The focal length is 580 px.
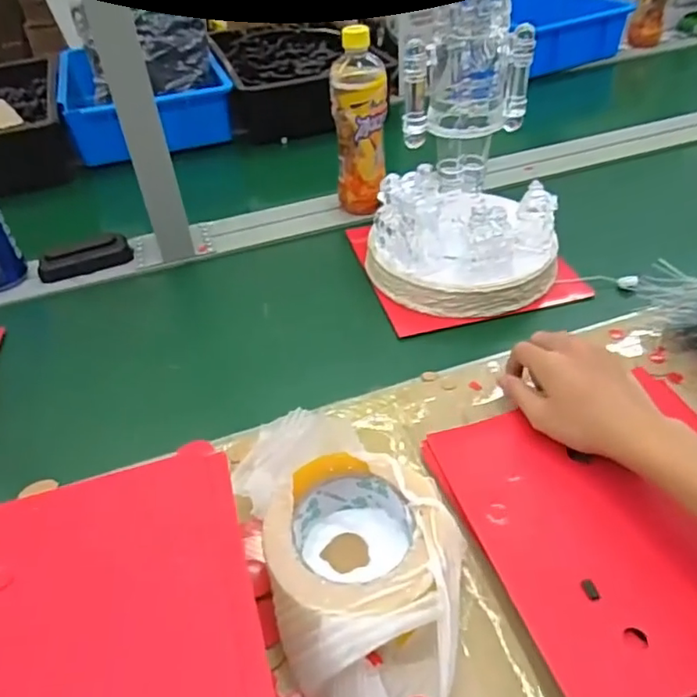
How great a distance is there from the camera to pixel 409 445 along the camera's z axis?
484 millimetres

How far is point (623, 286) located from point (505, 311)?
0.14m

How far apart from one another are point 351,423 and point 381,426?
2.6cm

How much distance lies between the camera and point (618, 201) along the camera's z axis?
1.31 metres

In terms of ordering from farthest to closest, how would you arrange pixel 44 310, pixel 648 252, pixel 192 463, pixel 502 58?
pixel 648 252
pixel 44 310
pixel 502 58
pixel 192 463

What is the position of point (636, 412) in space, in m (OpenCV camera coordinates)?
(0.196, 0.044, 0.395)

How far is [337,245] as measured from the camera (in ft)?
2.43

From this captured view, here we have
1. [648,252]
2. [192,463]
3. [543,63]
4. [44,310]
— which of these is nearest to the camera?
[192,463]

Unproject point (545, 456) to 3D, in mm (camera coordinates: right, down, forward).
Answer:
(154, 84, 453)

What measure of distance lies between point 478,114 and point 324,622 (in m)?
0.47

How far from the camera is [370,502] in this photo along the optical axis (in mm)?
412

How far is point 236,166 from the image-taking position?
1044 millimetres

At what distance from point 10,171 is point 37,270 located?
24.6 centimetres

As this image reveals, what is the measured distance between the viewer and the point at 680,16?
4.378 feet

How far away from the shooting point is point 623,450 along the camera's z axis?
0.39m

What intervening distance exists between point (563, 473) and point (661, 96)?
1415 millimetres

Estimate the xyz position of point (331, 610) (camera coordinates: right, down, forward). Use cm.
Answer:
(-0.9, 14.6, 32.3)

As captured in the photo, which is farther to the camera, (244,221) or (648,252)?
(648,252)

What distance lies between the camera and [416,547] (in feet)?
1.15

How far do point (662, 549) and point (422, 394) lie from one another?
218 millimetres

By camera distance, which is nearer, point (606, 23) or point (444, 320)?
point (444, 320)

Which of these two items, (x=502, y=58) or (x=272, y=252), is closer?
(x=502, y=58)

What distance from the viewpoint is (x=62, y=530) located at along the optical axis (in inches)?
14.07
